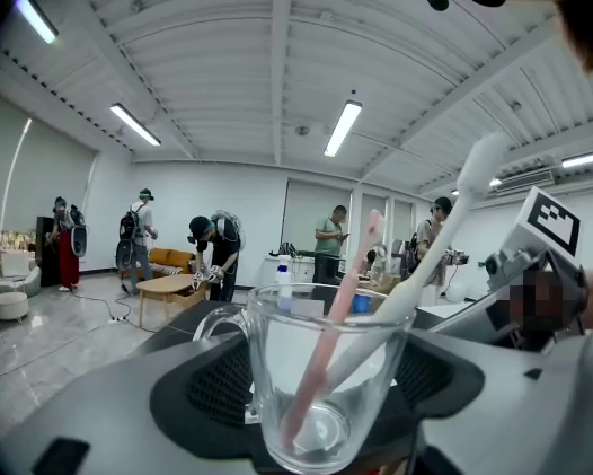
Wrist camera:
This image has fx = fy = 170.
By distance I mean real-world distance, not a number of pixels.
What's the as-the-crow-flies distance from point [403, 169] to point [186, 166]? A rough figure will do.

Measured in 3D, the distance from point [403, 169] to point [186, 166] is 487 cm.

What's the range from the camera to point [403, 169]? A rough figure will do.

The depth of point [403, 169] is 314 cm.

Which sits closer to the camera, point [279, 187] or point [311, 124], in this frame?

In the comparison between point [279, 187] and point [311, 124], the closer to the camera is point [311, 124].

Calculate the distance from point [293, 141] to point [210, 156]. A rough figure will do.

Point [293, 141] and point [210, 156] sit about 194 cm from each other.

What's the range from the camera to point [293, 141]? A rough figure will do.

The camera's distance to point [293, 141] comes out to 297 cm.

